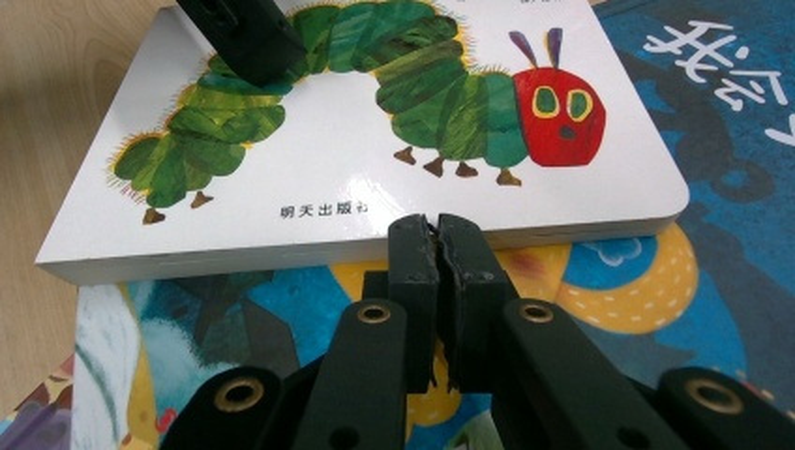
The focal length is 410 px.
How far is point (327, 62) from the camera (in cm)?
14.4
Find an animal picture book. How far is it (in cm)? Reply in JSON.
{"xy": [456, 107], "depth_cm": 12.0}
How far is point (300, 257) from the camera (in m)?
0.107
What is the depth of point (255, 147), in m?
0.117
